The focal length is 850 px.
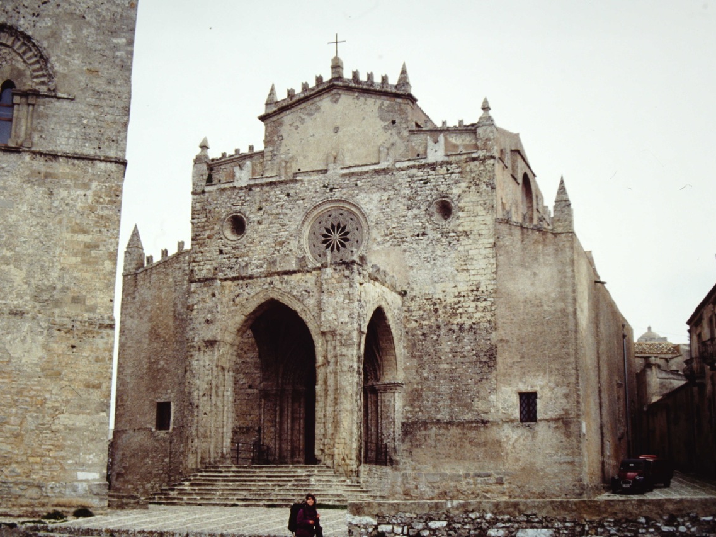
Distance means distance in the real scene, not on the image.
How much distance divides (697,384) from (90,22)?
81.0 ft

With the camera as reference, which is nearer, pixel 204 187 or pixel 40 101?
pixel 40 101

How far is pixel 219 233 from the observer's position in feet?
89.1

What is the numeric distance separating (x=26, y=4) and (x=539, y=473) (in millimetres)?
16396

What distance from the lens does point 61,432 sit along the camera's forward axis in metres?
14.7

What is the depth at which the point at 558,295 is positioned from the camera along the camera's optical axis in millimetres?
23224

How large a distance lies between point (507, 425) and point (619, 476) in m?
3.69

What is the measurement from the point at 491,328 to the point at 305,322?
5.26 m

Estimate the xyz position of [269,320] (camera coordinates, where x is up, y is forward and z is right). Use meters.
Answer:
(-1.54, 25.15, -2.62)

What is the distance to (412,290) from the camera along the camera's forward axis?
24.9m

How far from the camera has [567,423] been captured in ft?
73.8

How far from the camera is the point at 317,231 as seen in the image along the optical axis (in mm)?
26362

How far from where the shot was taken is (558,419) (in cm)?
2262

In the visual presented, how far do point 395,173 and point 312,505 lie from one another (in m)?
15.9

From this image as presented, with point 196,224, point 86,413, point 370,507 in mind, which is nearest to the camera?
point 370,507

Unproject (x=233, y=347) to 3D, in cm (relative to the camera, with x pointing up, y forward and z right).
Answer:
(-219, 2352, -345)

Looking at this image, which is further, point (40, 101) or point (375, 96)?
point (375, 96)

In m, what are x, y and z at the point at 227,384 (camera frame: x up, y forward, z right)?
(-3.15, 23.13, -3.54)

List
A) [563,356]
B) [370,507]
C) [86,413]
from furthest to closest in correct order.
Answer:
1. [563,356]
2. [86,413]
3. [370,507]

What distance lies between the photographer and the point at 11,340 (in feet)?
48.9

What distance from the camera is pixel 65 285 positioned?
15.3 metres

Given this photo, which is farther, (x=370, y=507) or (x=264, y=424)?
(x=264, y=424)

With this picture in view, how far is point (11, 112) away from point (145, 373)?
13501 mm
